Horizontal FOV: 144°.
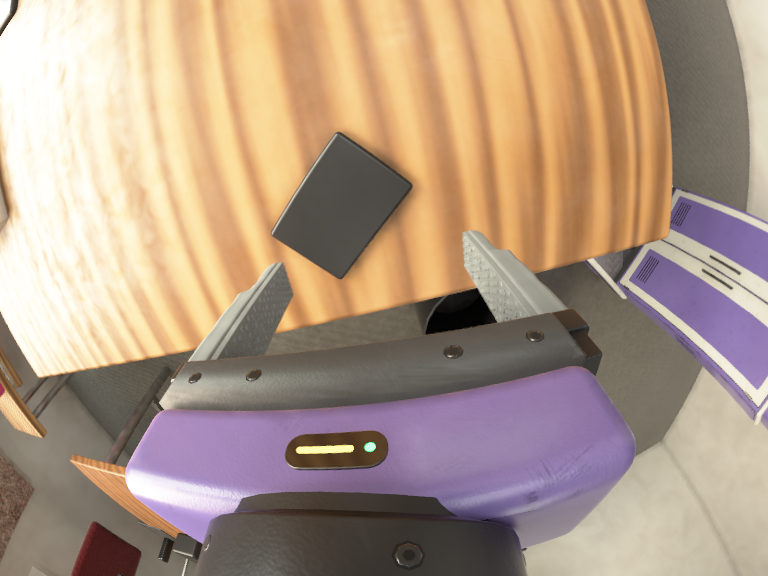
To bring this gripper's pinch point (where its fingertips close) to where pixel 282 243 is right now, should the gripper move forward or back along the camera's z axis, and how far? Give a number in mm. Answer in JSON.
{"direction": "forward", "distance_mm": 84}

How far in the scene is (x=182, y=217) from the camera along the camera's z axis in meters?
0.250

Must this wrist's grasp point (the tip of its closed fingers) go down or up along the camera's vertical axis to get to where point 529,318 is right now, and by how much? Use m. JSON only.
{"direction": "down", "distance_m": 0.023}

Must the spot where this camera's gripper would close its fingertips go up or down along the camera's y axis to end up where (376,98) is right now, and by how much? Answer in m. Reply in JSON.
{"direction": "up", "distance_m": 0.141}

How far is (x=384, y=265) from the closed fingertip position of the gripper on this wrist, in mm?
99

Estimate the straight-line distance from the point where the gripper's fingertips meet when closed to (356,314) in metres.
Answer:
0.130

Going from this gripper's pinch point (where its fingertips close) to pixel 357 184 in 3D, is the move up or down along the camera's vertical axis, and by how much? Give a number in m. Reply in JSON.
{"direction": "up", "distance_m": 0.071}

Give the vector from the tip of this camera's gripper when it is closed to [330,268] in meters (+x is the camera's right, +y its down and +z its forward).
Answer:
(-0.042, -0.003, 0.089)

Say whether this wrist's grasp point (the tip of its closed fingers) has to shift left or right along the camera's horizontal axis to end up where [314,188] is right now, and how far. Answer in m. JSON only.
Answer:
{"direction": "left", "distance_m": 0.052}

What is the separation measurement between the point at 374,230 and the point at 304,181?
0.073 meters

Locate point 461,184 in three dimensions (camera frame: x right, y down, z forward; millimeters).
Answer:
(68, -91, 252)

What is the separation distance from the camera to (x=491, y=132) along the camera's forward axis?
0.758 feet

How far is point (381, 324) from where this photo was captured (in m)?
1.208

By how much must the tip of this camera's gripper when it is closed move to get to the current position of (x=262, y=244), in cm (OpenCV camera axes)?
(-10.8, -2.6, 8.3)

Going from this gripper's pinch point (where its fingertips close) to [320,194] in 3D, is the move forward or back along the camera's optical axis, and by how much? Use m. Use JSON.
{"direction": "forward", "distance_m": 0.058}

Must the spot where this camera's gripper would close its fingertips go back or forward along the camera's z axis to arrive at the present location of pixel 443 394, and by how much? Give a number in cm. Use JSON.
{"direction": "back", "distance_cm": 12.7}

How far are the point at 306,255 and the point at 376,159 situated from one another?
10.4 cm

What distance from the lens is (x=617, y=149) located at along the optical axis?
0.764 feet

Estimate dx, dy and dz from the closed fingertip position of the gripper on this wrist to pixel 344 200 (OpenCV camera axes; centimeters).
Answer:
(-2.7, -5.9, 6.2)

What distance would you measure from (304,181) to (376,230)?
75 millimetres
